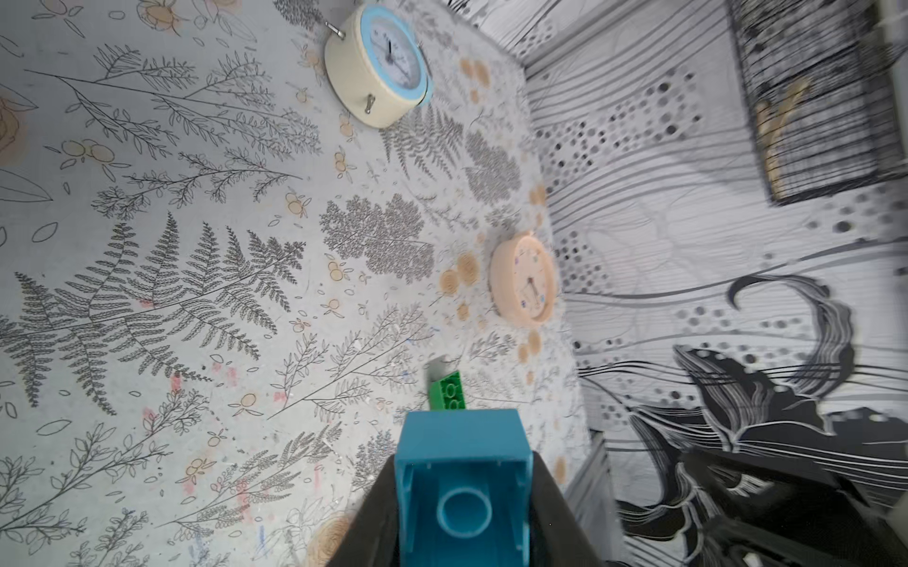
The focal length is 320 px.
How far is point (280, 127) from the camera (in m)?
0.26
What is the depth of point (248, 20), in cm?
24.9
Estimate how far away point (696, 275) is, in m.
0.57
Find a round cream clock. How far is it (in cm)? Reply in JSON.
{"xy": [376, 67], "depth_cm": 27.7}
